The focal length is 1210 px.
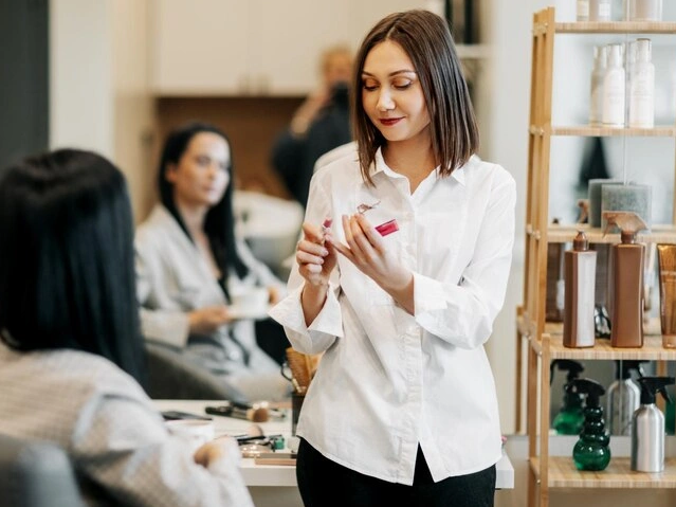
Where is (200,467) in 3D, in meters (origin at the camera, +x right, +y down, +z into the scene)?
(-0.17, 0.27, 1.52)

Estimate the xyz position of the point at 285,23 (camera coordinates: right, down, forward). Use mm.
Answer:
(-338, -1467, 7701)

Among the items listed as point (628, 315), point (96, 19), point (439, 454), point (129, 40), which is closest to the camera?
point (439, 454)

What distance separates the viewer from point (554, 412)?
9.56 ft

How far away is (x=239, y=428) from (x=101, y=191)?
48.8 inches

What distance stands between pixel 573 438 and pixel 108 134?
10.0ft

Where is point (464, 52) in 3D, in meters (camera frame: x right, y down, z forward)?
(0.50, -0.79, 4.75)

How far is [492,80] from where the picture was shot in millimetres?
4421

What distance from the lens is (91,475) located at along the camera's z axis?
1.46m

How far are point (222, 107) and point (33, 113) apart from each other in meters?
3.15

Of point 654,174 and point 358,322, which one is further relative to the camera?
point 654,174

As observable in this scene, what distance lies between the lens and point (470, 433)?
78.3 inches

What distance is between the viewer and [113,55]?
5750mm

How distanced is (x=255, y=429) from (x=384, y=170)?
81 cm

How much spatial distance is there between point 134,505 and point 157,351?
1873 mm

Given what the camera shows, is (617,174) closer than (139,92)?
Yes

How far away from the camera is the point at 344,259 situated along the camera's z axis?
2032 millimetres

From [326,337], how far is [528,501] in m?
0.86

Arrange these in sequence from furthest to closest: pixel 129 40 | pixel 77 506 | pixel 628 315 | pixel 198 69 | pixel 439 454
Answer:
1. pixel 198 69
2. pixel 129 40
3. pixel 628 315
4. pixel 439 454
5. pixel 77 506

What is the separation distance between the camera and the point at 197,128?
160 inches

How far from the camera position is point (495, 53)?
14.3 ft

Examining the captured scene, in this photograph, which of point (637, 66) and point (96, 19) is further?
point (96, 19)

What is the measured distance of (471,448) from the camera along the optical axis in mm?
1983
